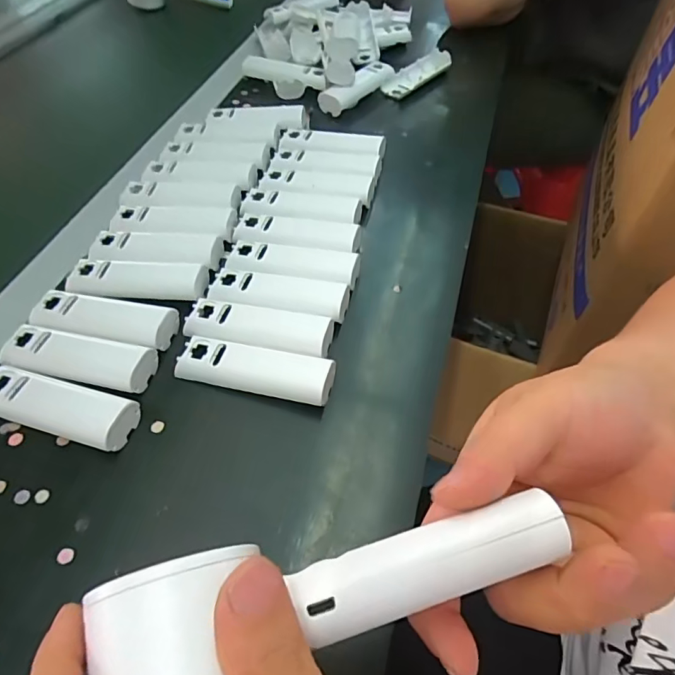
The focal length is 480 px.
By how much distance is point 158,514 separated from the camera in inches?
10.69

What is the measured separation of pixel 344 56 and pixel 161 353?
42.0 cm

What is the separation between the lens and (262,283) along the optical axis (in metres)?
0.36

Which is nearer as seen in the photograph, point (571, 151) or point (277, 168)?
point (277, 168)

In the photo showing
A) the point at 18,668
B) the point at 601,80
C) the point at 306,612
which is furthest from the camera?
the point at 601,80

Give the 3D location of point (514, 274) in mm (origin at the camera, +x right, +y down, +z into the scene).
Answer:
(401, -144, 1097)

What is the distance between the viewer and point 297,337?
1.089 feet

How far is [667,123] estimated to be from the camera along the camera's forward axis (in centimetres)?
40.2

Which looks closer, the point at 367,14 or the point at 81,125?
the point at 367,14

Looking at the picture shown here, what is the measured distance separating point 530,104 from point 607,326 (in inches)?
19.05

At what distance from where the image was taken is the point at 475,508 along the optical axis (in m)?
0.17

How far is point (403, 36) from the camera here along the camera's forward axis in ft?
2.09

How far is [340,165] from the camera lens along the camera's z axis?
0.46 m

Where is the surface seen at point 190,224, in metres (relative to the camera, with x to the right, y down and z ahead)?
(-0.122, -0.093, 0.401)

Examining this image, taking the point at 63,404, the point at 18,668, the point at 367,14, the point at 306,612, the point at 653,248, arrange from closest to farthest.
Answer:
the point at 306,612 < the point at 18,668 < the point at 63,404 < the point at 653,248 < the point at 367,14

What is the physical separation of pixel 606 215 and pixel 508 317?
0.70 m

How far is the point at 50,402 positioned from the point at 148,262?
130mm

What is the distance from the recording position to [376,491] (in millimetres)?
278

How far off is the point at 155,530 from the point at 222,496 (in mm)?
39

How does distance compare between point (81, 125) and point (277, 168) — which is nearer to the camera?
point (277, 168)

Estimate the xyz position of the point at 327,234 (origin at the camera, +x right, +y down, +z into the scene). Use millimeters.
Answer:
(-8, -84, 396)

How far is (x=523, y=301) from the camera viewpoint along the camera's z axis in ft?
3.80

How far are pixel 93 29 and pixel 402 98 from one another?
22.01 inches
